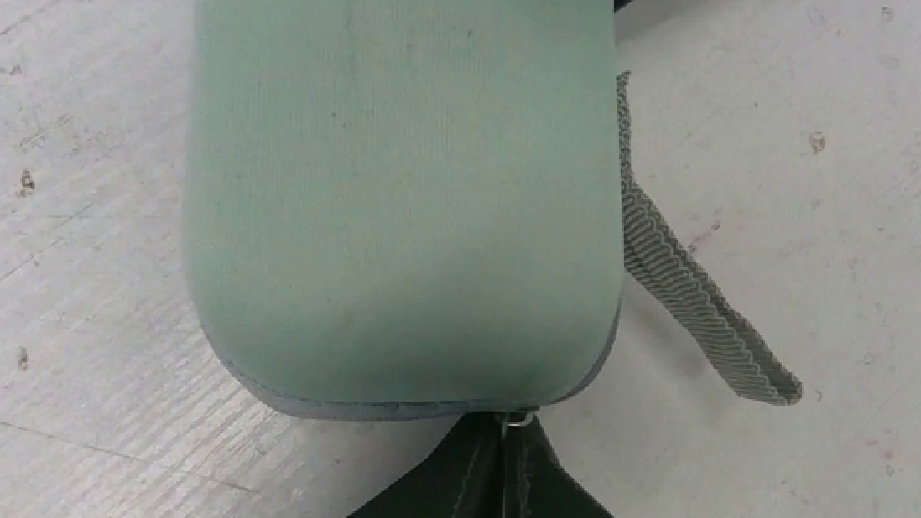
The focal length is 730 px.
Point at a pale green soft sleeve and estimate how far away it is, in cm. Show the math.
Position in the image: (401, 212)
Opposite edges: (188, 171), (618, 171)
Size in the image = 618 - 188 = 430 px
Real size ≈ 6.0 cm
Depth = focal length · real size / size in the image = 730 · 6.0 / 430 = 10.2 cm
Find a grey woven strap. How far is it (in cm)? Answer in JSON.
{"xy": [665, 269], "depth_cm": 14.3}
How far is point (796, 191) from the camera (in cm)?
17.7
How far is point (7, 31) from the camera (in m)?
0.141
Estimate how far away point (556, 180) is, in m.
0.104
